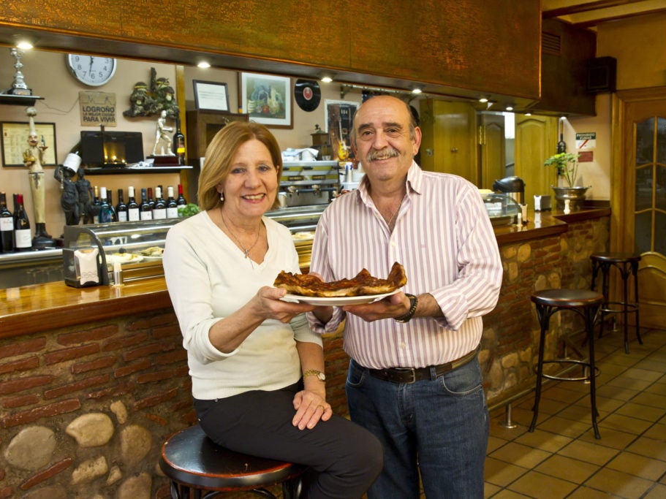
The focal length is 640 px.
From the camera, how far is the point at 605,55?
716 centimetres

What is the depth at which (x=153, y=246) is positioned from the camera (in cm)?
314

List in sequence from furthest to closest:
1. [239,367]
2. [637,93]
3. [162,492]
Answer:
[637,93] > [162,492] > [239,367]

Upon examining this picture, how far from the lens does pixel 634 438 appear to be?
4.14 metres

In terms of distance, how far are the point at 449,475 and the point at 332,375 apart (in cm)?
133

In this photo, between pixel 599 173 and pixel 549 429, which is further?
pixel 599 173

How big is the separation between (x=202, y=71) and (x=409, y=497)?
5.55 metres

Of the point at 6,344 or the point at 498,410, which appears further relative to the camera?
the point at 498,410

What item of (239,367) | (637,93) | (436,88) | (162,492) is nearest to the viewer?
(239,367)

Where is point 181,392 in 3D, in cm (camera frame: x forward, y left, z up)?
(271, 64, -60)

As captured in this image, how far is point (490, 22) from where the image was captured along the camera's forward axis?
4.28 m

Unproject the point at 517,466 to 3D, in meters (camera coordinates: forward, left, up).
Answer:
(3.76, -1.08, -1.27)

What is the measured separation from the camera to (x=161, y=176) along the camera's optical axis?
6282 millimetres

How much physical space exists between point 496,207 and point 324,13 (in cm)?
266

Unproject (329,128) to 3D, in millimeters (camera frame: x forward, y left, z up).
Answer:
(8039, 46, 1506)

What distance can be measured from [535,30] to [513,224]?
1.50m

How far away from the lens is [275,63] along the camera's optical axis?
302 centimetres

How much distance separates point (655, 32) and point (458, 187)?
231 inches

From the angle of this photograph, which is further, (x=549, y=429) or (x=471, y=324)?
(x=549, y=429)

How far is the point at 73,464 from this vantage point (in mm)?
2358

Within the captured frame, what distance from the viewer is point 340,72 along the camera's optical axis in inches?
132

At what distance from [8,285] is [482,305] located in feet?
13.7

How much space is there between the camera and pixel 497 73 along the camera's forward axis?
4.41 metres
